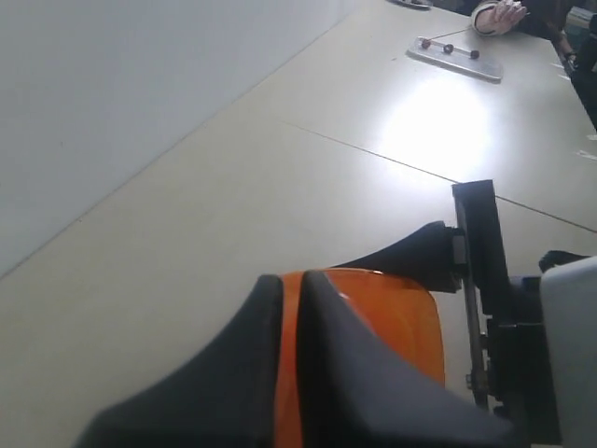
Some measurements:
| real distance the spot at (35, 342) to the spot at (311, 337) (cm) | 34 |
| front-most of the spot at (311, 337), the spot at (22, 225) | spot at (311, 337) |
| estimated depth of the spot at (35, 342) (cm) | 35 |
